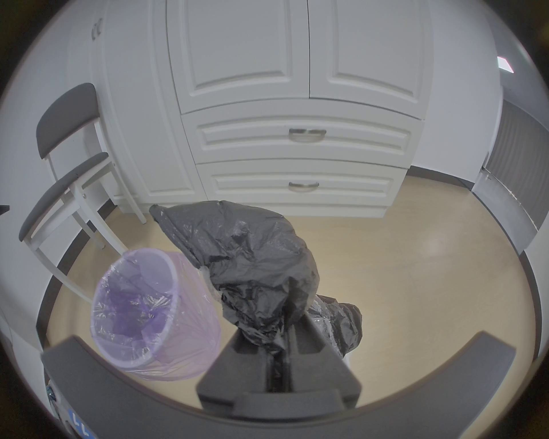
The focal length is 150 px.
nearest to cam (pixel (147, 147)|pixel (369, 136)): pixel (369, 136)
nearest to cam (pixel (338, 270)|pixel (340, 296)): pixel (340, 296)
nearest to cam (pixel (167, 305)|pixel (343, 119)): pixel (167, 305)
